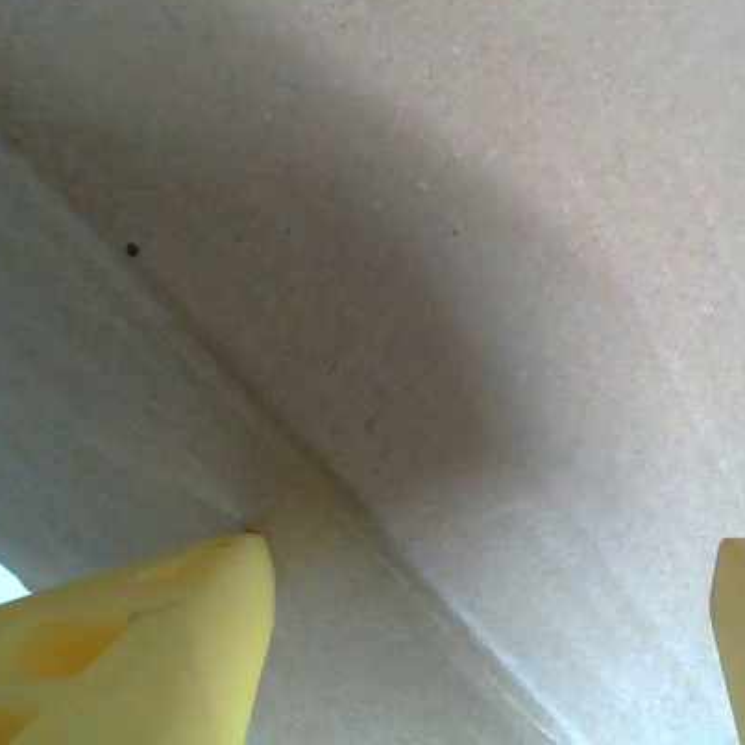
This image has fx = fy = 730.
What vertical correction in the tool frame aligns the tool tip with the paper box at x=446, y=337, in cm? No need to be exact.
2 centimeters up.
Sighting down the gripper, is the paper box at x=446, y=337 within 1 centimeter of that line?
No.
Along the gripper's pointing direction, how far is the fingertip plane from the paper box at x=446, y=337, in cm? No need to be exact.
2 centimeters.
